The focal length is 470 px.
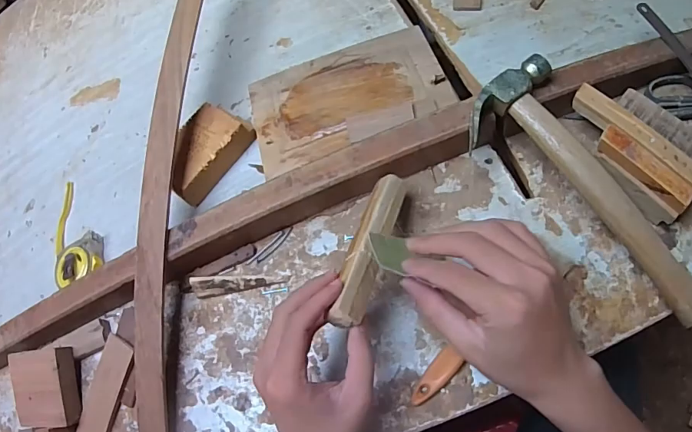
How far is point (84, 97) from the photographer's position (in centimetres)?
69.3

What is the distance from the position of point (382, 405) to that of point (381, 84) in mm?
341

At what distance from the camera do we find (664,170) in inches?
14.63

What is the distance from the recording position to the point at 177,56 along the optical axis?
0.52 metres

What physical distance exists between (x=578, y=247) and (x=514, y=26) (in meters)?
0.31

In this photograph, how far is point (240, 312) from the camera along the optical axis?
0.47m

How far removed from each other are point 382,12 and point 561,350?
494 millimetres

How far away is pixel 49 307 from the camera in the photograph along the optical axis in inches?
19.54

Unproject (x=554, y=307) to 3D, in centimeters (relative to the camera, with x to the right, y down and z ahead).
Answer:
(13.7, 5.8, 28.4)

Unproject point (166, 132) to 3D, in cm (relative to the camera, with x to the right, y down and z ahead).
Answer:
(-19.8, -9.5, 49.3)

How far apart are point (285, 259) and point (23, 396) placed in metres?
0.38

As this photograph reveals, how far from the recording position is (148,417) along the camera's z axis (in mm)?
425

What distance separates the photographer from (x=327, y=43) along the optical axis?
59.4 cm

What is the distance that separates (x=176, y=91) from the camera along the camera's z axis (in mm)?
505

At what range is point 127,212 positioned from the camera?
566mm

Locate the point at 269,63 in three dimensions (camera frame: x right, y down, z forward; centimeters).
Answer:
(-10.3, -20.4, 60.4)

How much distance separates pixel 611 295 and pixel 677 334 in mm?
984
